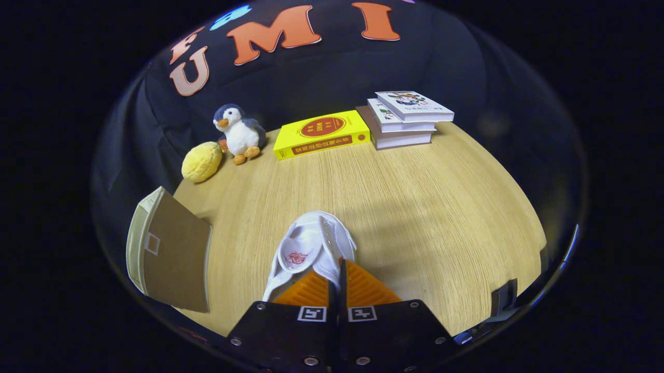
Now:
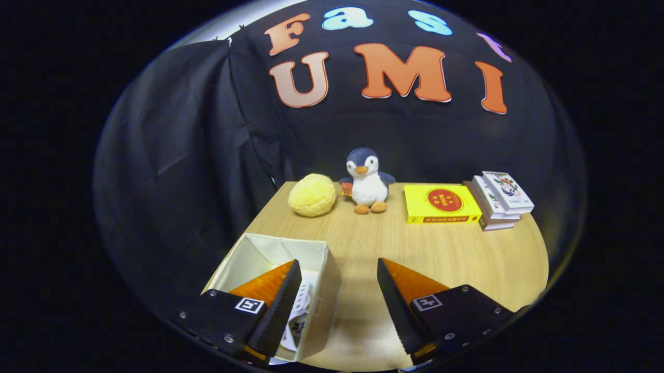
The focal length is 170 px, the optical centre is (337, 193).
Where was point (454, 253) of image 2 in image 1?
[327, 179]
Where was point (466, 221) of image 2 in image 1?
[351, 143]
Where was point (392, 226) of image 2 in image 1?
[263, 167]
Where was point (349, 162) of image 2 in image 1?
[214, 121]
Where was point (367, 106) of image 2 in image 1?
[242, 72]
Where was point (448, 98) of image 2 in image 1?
[318, 39]
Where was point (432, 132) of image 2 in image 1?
[307, 71]
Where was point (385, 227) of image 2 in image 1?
[256, 170]
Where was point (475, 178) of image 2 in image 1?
[368, 101]
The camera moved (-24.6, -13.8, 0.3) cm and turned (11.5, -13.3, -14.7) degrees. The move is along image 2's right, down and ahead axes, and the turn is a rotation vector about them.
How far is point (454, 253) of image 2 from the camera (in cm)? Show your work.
In image 1: (327, 179)
Lens distortion: too large to triangulate
Estimated depth ~ 34.2 cm
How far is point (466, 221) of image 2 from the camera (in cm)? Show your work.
In image 1: (351, 143)
Lens distortion: too large to triangulate
Estimated depth ~ 41.7 cm
